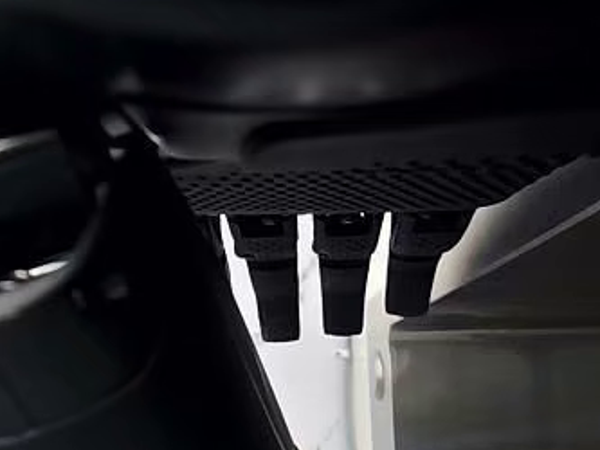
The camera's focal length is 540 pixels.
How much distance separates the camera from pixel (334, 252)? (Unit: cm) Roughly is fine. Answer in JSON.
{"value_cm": 16}

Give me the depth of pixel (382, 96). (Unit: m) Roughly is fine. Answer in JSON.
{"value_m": 0.06}

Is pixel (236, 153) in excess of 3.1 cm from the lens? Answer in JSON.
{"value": true}

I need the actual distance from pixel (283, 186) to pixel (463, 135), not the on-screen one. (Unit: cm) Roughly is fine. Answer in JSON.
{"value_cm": 3}

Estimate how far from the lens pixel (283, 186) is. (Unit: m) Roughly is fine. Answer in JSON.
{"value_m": 0.09}

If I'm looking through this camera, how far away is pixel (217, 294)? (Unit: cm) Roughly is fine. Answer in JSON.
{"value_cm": 7}

